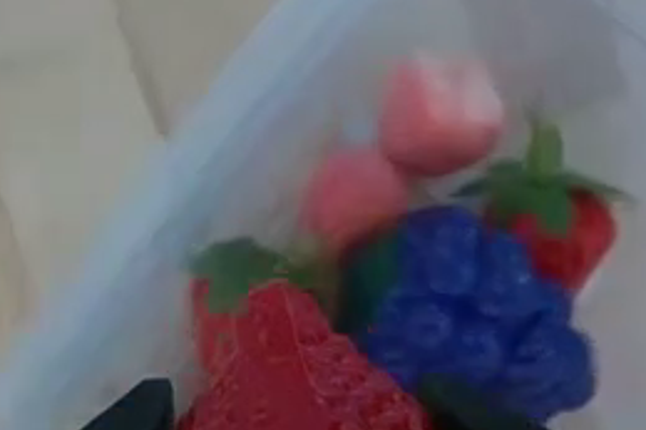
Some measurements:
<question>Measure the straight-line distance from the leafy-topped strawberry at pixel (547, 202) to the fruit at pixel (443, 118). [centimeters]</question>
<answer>3.2 centimeters</answer>
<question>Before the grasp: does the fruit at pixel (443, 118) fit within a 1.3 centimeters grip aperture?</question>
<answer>no</answer>
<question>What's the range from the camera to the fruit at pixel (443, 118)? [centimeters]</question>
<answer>19.5 centimeters</answer>
